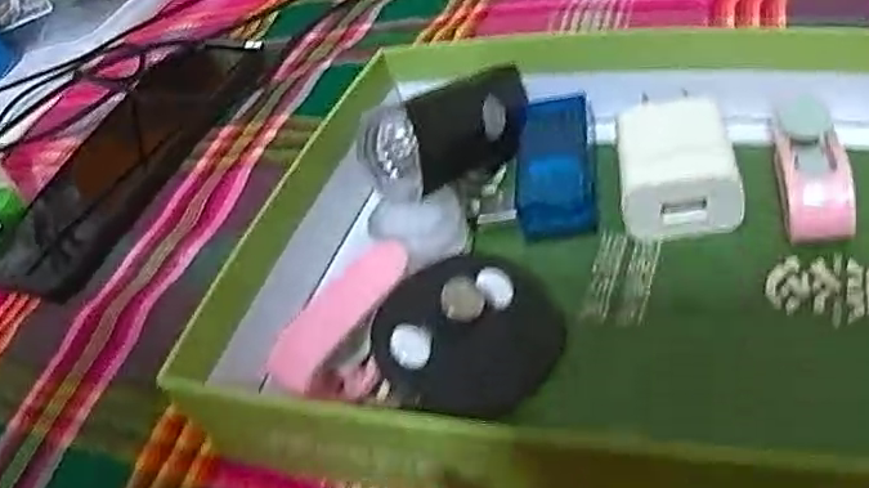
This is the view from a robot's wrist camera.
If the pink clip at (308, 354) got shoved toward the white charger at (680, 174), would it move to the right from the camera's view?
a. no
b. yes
b
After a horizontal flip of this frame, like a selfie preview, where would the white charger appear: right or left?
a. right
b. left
b
